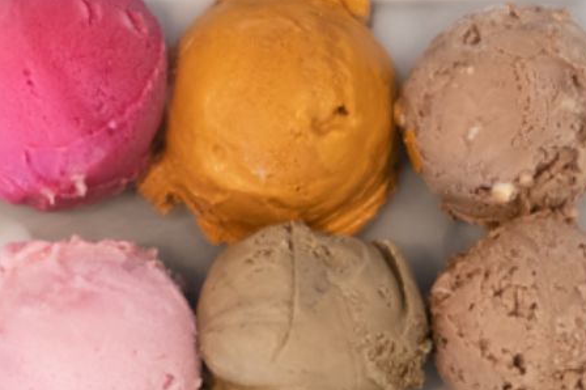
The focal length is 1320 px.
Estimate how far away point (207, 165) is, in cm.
33.2
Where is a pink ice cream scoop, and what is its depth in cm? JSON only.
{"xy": [73, 350], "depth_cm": 32.0}
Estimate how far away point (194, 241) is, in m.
0.361
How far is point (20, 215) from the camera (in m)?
0.362
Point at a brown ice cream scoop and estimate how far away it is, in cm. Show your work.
Position in the image: (309, 336)
Opposite edges: (211, 374), (417, 295)
Size in pixels = √((417 − 211)² + (374 − 295)²) = 221 px
True size ≈ 5.5 cm
Distance from the camera = focal length × true size / size in pixels = 1320 × 5.5 / 221 = 32.9 cm
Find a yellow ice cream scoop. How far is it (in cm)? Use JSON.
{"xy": [280, 110], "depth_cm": 32.1}
